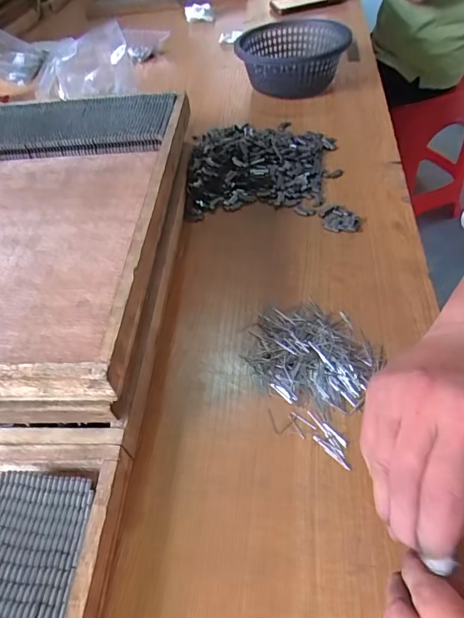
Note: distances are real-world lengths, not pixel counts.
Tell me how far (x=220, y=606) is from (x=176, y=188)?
1.257 ft

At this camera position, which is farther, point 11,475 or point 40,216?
point 40,216

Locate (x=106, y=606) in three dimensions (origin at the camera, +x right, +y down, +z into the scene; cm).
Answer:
(-7.1, 16.9, 24.2)

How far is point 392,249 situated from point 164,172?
23.1cm

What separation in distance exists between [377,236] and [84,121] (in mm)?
343

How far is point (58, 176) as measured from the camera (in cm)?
44.1

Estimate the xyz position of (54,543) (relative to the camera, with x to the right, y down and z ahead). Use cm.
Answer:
(-10.4, 13.7, 24.8)

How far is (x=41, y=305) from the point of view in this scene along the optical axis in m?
0.318

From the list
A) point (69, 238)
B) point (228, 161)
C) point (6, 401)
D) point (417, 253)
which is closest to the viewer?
point (6, 401)

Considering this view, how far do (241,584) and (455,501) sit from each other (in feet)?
0.445

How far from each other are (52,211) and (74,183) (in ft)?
0.152

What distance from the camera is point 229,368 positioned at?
0.346 m

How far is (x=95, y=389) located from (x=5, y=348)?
8.6 centimetres

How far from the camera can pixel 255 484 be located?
28.2 cm

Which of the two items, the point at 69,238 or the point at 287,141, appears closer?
the point at 69,238

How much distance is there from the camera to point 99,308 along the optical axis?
312 mm

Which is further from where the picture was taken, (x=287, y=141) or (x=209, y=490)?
(x=287, y=141)

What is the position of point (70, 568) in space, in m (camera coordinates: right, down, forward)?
(-0.090, 0.145, 0.238)

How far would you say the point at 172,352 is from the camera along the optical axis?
1.190 ft

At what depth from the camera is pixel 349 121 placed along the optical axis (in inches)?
23.29

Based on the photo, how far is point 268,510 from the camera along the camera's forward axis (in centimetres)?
27.1

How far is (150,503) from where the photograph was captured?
27.9 cm

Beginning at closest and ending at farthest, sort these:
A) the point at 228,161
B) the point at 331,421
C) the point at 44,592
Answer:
the point at 44,592 → the point at 331,421 → the point at 228,161
